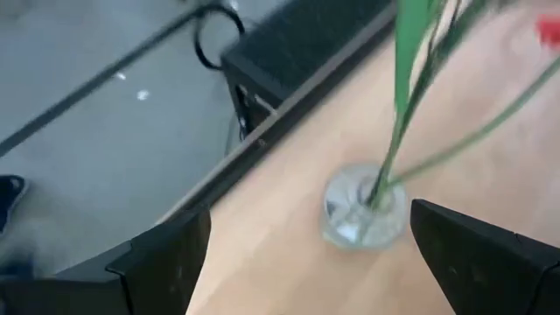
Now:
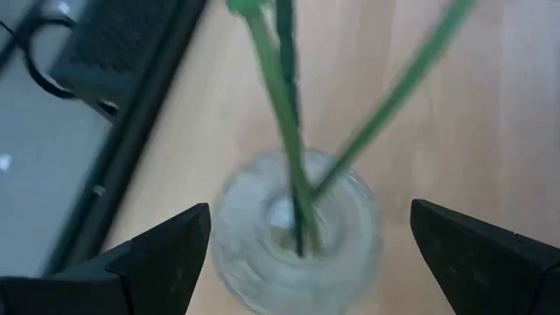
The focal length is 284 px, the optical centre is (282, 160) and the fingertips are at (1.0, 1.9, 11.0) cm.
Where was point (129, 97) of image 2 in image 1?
[287, 108]
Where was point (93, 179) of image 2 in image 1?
[260, 135]
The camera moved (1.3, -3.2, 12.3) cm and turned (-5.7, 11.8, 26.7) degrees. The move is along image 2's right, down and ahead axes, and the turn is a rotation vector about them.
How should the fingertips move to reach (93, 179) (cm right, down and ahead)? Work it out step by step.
Same point in image 1: (260, 135)
Lens distortion: small
Without the rotation = (260, 135) rotated by (5.7, -11.8, -26.7) degrees = (185, 133)
Disparity in x = 185 - 93 = 92 px
Pixels from centre = 185 - 282 = -97 px
Depth = (focal length × move right - pixels from centre × move ahead) / disparity = (284 × 1.3 - (-97) × 12.3) / 92 = (369.2 - (-1193.1)) / 92 = 1562.3 / 92 = 17.0 cm
Right of the camera ≈ -11.5 cm
Down from the camera ≈ 1.2 cm
From the fingertips = (right, down, depth) - fingertips = (-11.5, 1.2, 17.0) - (1.0, 1.9, 11.0) = (-12.5, -0.7, 6.0) cm
Would closing now pinch that exact spot? no
